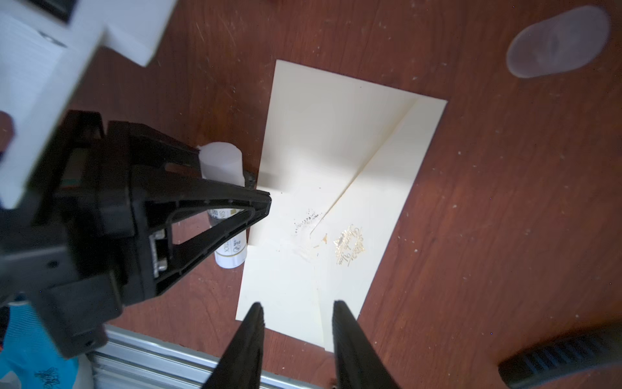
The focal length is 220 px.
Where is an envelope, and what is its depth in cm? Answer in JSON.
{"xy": [336, 141], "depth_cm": 15.4}
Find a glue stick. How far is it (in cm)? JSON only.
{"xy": [222, 161], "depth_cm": 12.4}
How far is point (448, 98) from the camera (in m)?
0.137
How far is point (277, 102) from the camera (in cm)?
15.1
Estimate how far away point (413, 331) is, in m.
0.197
